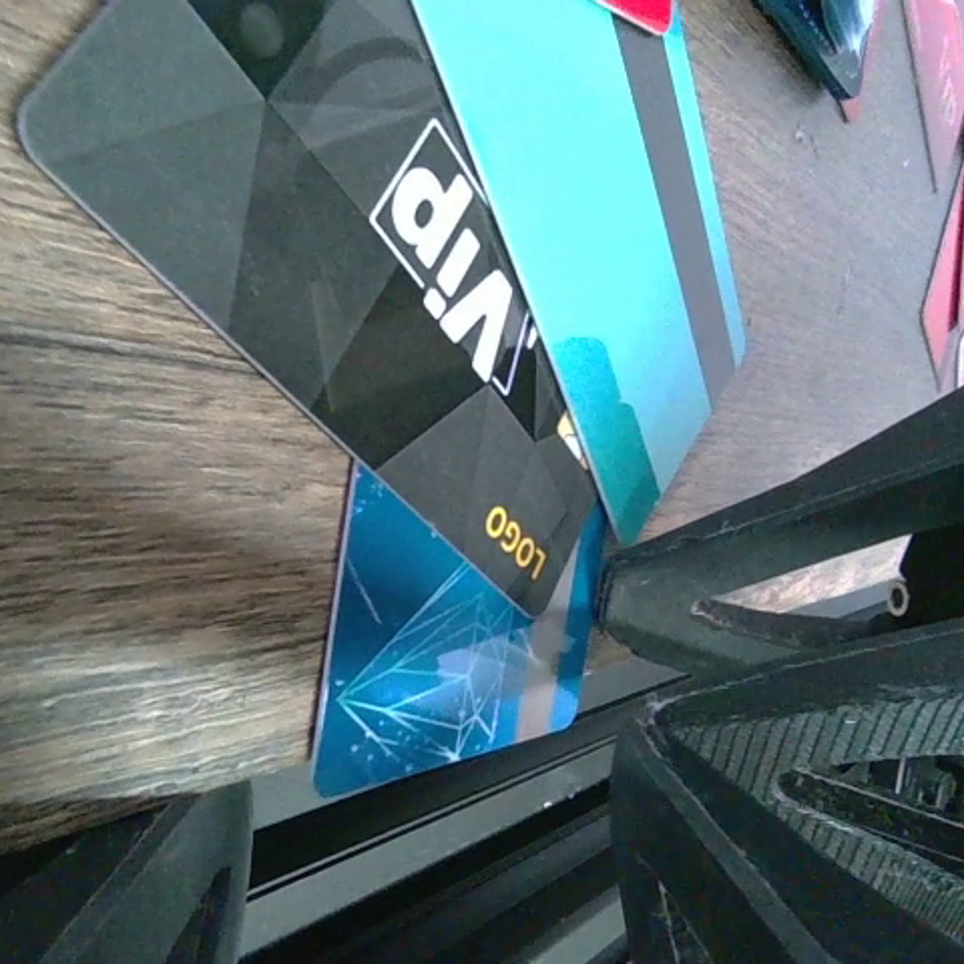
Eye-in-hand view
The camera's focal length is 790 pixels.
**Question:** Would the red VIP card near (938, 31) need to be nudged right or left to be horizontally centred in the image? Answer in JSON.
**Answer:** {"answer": "left"}

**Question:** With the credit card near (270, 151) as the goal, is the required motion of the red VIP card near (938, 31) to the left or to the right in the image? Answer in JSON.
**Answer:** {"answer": "left"}

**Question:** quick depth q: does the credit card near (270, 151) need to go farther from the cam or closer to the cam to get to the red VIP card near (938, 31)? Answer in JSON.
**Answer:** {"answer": "farther"}

